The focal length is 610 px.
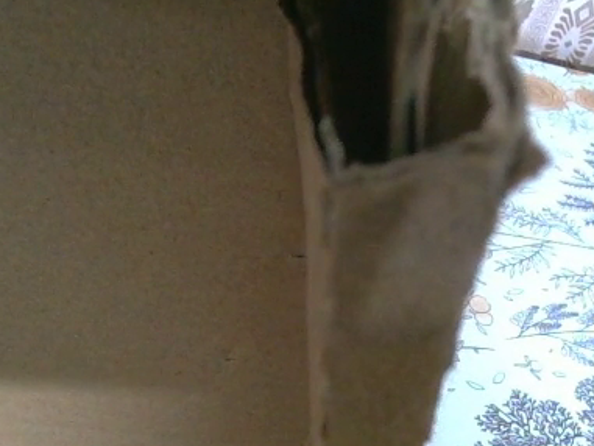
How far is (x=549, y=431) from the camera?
0.233 metres

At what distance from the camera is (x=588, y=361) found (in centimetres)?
25.9

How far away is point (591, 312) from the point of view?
27.9cm

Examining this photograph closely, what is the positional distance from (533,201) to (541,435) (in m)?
0.140

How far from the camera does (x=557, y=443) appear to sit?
22.9cm

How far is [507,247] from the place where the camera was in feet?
0.984

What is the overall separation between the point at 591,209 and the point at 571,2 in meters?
0.171

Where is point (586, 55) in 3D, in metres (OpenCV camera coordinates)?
(0.214, -0.124, 0.442)

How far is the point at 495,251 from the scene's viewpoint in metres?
0.296

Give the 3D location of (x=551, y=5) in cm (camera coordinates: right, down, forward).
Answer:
(17.6, -15.1, 42.0)

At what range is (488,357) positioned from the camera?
253 millimetres

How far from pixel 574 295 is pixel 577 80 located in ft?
0.669

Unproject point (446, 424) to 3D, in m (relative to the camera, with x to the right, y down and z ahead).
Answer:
(0.058, 0.079, 0.228)

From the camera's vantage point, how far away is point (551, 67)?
429 mm

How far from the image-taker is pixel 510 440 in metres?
0.228
